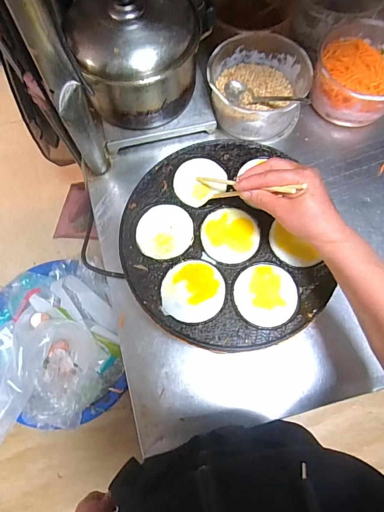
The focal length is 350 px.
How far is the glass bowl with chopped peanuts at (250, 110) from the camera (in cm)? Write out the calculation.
Edges: (261, 31), (261, 142)
Actual size ≈ 20.3 cm
Size in the image = 142 - 31 = 111 px
Distance = focal length × actual size / size in the image = 350 × 20.3 / 111 = 64.0 cm
